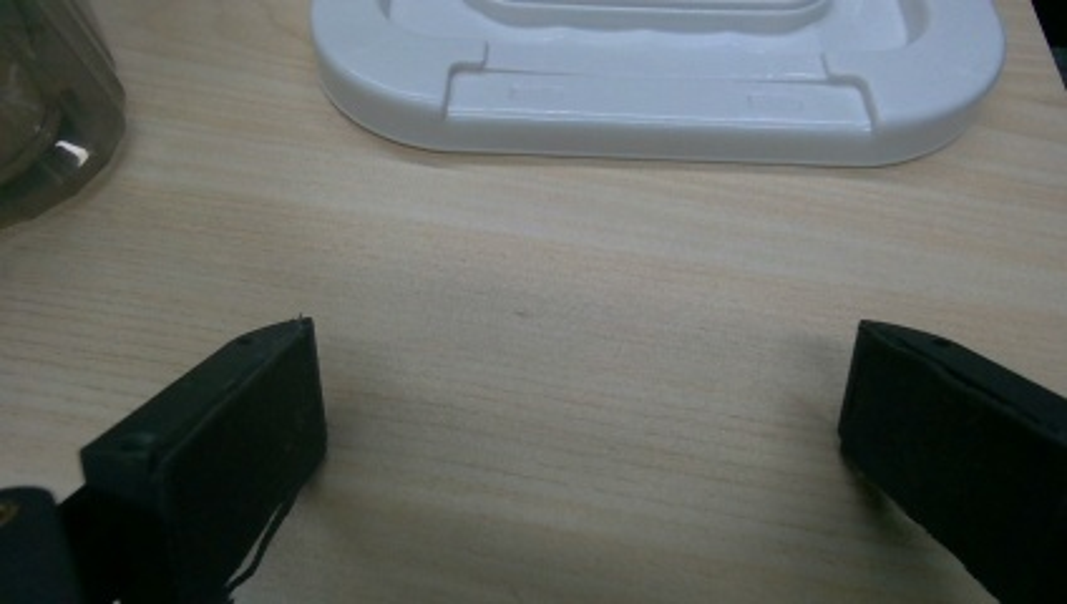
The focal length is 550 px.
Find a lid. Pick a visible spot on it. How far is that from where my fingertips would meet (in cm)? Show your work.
Where the fingertips would meet: at (575, 333), depth ≈ 11.2 cm
Lid: at (660, 84), depth ≈ 12.4 cm
Forward = object depth − fingertip depth = 12.4 − 11.2 = 1.2 cm
Right of the fingertips ≈ 2.0 cm
Down from the fingertips ≈ -5.6 cm
Straight-line distance = √(forward² + right² + down²) = √(1.2² + 2.0² + (-5.6)²) = 6.1 cm
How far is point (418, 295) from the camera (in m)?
0.11
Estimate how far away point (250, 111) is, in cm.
13.4
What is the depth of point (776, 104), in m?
0.12
